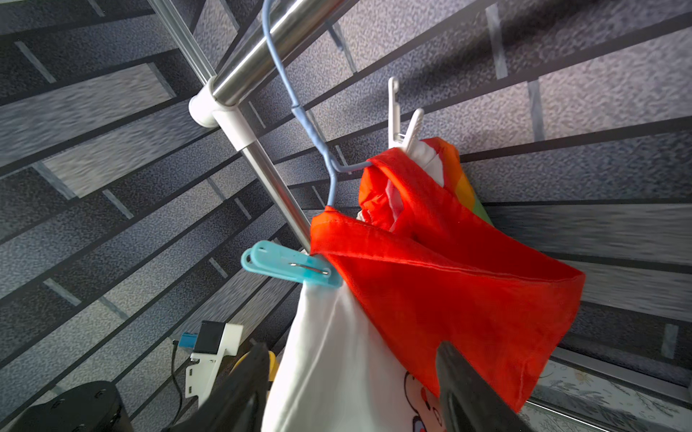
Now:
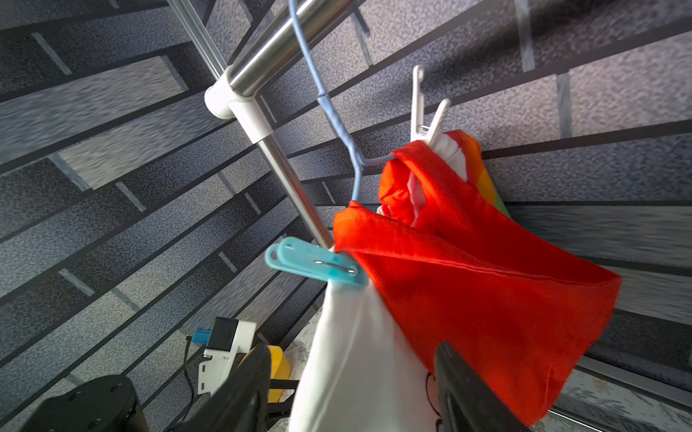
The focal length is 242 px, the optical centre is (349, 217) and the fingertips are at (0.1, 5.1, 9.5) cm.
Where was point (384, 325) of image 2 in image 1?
[357, 324]
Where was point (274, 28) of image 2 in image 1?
[251, 43]
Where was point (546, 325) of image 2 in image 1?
[518, 318]
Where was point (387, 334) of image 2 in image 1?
[361, 333]
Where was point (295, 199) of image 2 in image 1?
[280, 204]
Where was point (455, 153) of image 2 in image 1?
[432, 159]
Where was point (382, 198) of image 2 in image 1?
[362, 203]
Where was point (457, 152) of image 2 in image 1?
[434, 158]
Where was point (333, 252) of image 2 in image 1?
[308, 254]
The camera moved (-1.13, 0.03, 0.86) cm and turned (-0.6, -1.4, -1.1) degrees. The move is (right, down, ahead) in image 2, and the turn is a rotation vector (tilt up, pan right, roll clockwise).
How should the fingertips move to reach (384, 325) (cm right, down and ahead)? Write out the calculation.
Same point in image 1: (357, 324)
Lens distortion: small
With the camera's turn undone = (357, 324) rotated by (0.6, 1.4, 1.1) degrees = (361, 321)
Parallax in x = 361 - 384 = -23 px
Pixels from centre = 361 - 349 = 12 px
Depth = (focal length * move right - pixels from centre * move ahead) / parallax = (242 * (-1.13) - 12 * 0.86) / (-23) = (-273.46 - 10.32) / (-23) = -283.78 / (-23) = 12.3 cm
Right of the camera ~ 1.8 cm
Down from the camera ~ 5.1 cm
From the fingertips = (right, down, depth) - fingertips = (1.8, 5.1, 12.3) - (0.1, 5.1, 9.5) = (1.7, 0.0, 2.8) cm
Is that point where the fingertips would close? no
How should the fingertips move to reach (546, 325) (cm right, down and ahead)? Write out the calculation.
Same point in image 1: (518, 318)
Lens distortion: small
With the camera's turn undone = (518, 318) rotated by (0.6, 1.4, 1.1) degrees = (524, 320)
Parallax in x = 524 - 546 = -22 px
Pixels from centre = 524 - 349 = 175 px
Depth = (focal length * move right - pixels from centre * move ahead) / parallax = (242 * (-1.13) - 175 * 0.86) / (-22) = (-273.46 - 150.5) / (-22) = -423.96 / (-22) = 19.3 cm
Right of the camera ~ 15.8 cm
Down from the camera ~ 8.0 cm
From the fingertips = (right, down, depth) - fingertips = (15.8, 8.0, 19.3) - (0.1, 5.1, 9.5) = (15.7, 2.9, 9.8) cm
Is that point where the fingertips would close? no
